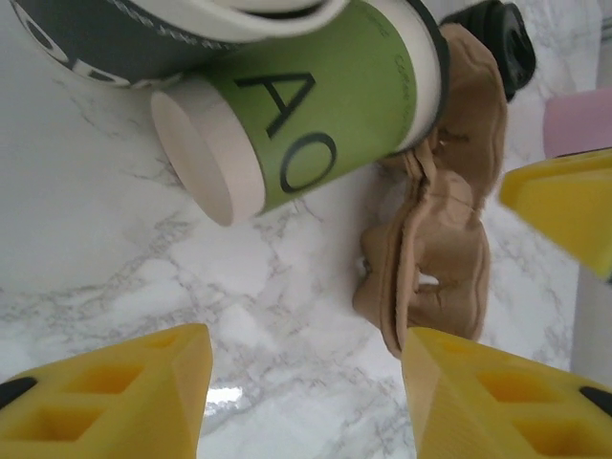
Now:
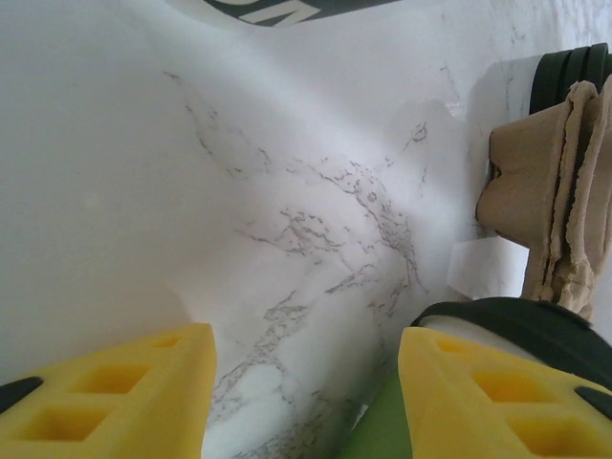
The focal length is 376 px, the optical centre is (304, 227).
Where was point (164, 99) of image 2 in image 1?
[56, 96]
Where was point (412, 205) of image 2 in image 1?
hidden
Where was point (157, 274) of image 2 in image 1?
[67, 196]
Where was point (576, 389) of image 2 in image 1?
on the gripper
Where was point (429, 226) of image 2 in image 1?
hidden
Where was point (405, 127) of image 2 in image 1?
hidden
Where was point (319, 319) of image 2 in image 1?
[205, 233]
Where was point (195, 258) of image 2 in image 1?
[92, 187]
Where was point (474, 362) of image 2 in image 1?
on the gripper
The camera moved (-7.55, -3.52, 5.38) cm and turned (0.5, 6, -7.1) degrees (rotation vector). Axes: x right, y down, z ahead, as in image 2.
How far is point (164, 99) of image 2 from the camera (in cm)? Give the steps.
Match in image 1: (56, 96)
Lens distortion: small
Corrected for the turn = (56, 96) rotated by (-0.5, -6, 7.1) degrees = (16, 55)
Disparity in x = 16 - 164 = -148 px
Pixels from centre = 16 - 304 = -288 px
Depth = (focal length * move right - pixels from centre * move ahead) / disparity = (376 * (-7.55) - (-288) * 5.38) / (-148) = (-2838.8 - (-1549.44)) / (-148) = -1289.36 / (-148) = 8.7 cm
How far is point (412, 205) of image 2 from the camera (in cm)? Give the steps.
Match in image 1: hidden, so can't triangulate
Estimated depth ~ 16.9 cm
